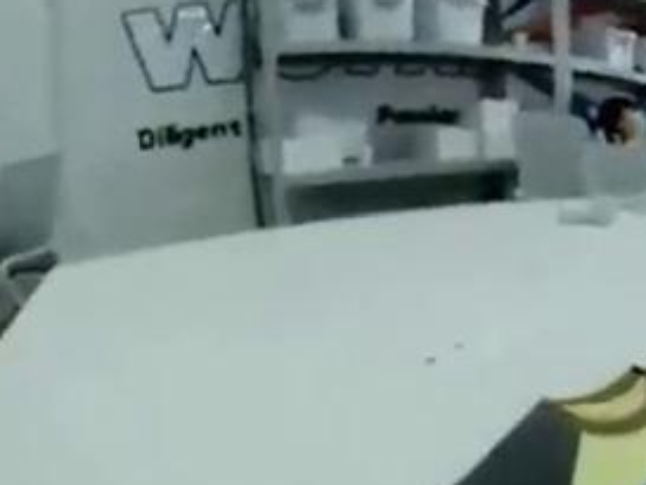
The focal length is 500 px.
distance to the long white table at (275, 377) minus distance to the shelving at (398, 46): -1.61 metres.
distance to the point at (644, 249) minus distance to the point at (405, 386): 0.35 metres.
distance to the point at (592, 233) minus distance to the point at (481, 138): -1.53 metres.
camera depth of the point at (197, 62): 2.41 metres.
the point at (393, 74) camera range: 2.75 metres.
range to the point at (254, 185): 2.64 metres.
